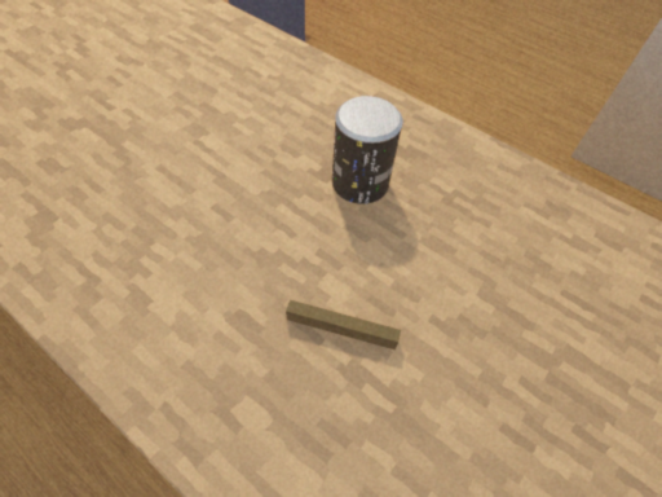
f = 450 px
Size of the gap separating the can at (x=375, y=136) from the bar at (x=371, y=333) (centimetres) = 16
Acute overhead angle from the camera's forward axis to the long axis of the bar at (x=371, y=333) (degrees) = 78
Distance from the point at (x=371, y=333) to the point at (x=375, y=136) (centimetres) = 20
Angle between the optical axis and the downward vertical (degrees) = 34
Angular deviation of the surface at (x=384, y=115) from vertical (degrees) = 90
